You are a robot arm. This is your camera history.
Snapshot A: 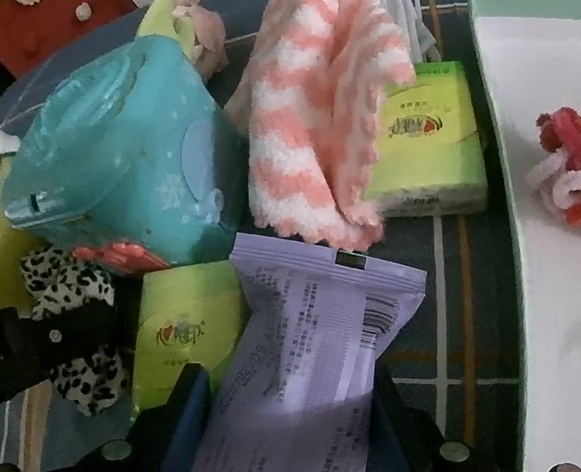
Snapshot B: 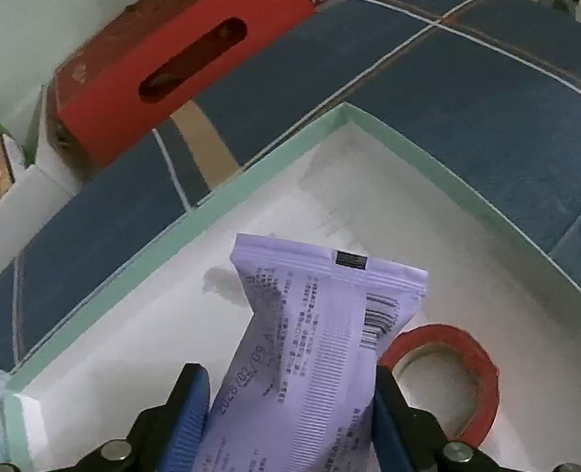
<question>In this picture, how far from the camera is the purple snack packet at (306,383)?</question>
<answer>Approx. 10.1 centimetres.</answer>
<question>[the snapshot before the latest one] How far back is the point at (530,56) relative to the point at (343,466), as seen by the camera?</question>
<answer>Approx. 7.2 centimetres.</answer>
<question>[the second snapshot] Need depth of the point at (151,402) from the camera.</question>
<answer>Approx. 20.0 centimetres.</answer>
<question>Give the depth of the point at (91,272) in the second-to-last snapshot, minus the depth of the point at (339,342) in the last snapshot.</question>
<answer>6.5 centimetres.</answer>
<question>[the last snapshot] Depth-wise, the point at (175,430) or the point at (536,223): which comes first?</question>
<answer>The point at (175,430).</answer>
